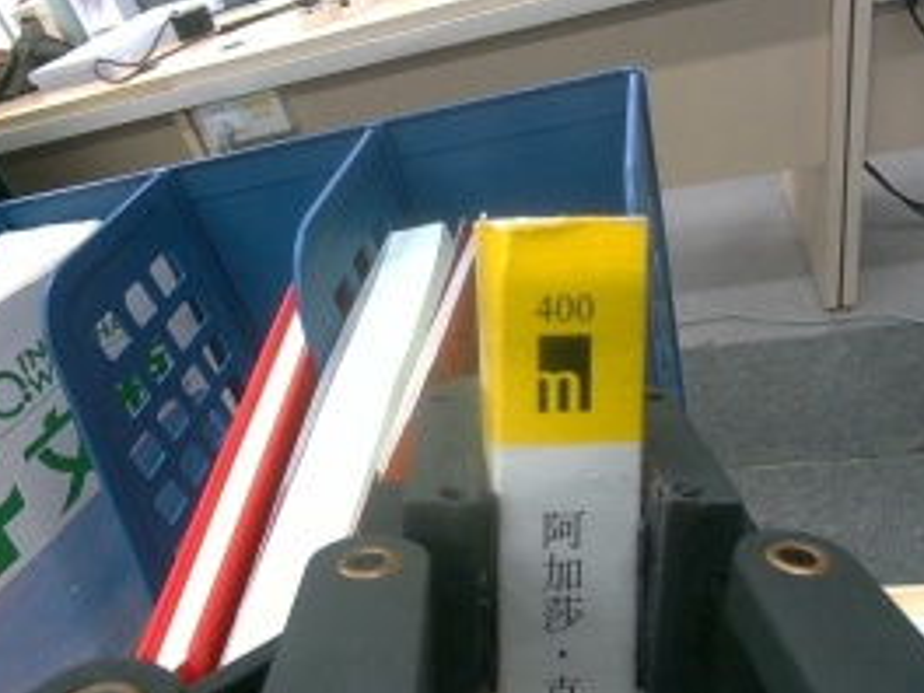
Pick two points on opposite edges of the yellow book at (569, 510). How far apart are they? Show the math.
Real size ≈ 1.5 cm
Edges: (498, 510), (638, 510)
Size in pixels = 638 - 498 = 140 px
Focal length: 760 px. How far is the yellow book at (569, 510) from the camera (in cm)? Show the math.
Distance = focal length · real size / size in pixels = 760 · 1.5 / 140 = 8.1 cm
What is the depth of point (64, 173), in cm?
161.3
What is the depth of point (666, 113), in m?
1.377
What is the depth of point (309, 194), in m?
0.267
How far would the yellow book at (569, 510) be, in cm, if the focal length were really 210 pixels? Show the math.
Distance = focal length · real size / size in pixels = 210 · 1.5 / 140 = 2.2 cm
